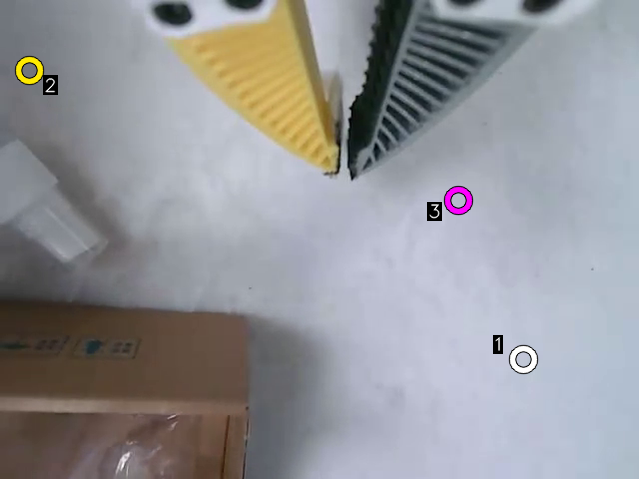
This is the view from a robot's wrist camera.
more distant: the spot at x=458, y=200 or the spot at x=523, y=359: The spot at x=523, y=359.
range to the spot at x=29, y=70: 14 centimetres.
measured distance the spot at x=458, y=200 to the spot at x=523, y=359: 9 centimetres.
